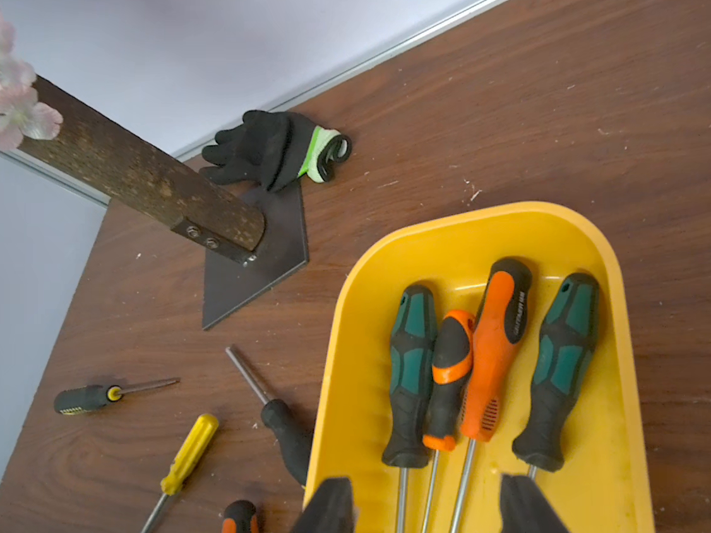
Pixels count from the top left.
[request] In a selfie-style mirrored version of this photo, is the yellow end cap at (200, 436) on the right side?
[reply] Yes
[request] If a scanner bar swept this photo starting at its right side, which would it pass over sooner, the green-and-black-handled screwdriver at (571, 323) or the yellow end cap at (200, 436)?
[reply] The green-and-black-handled screwdriver
[request] If the only one of the yellow end cap at (200, 436) and the green-and-black-handled screwdriver at (571, 323) left unmoved is the one nearest the lens, is the green-and-black-handled screwdriver at (571, 323) left unmoved?
[reply] Yes
